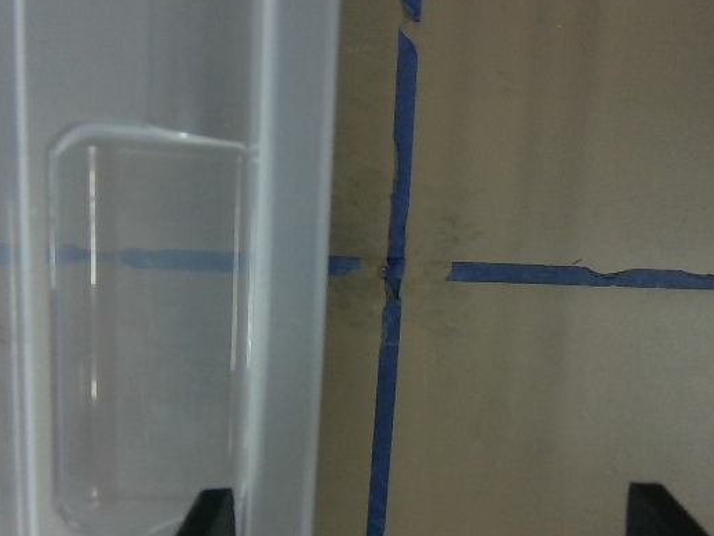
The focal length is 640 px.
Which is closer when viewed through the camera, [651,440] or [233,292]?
[233,292]

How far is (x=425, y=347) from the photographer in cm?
33.0

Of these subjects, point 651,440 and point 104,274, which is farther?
point 651,440

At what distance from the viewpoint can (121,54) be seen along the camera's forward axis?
0.973 ft

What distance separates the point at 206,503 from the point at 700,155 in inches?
11.75

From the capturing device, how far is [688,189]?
0.323 metres

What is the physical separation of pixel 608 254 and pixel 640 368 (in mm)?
67

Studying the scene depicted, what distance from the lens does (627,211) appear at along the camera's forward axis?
0.323 m

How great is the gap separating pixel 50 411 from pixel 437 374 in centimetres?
19.5

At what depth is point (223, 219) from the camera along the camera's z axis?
0.312m

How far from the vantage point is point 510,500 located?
34.8cm

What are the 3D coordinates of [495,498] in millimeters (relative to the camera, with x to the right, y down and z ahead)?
(76, 127, 348)

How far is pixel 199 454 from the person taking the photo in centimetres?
33.2

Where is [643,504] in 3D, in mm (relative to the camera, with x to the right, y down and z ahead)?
(62, 51, 135)

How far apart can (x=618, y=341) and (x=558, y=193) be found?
0.087 meters

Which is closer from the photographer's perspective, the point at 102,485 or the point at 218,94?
the point at 218,94

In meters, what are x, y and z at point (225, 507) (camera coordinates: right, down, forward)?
(-0.028, 0.051, 0.137)

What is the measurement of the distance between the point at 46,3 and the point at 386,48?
0.507 feet

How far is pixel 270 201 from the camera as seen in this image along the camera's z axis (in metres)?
0.312

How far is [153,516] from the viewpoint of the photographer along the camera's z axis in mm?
337
